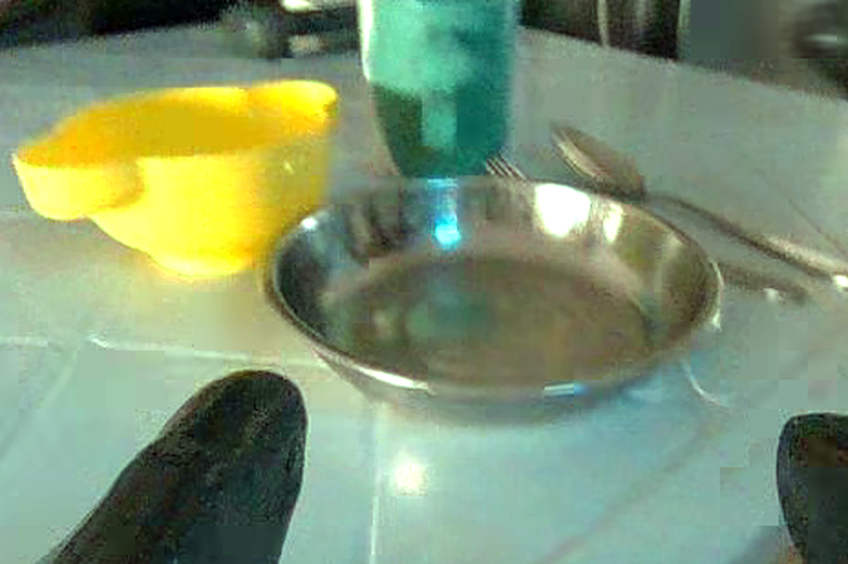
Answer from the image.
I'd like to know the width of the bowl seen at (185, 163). 111mm
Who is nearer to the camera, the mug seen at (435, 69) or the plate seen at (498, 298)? The plate
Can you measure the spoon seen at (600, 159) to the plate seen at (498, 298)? 146mm
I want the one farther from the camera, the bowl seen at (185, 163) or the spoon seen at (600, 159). The spoon
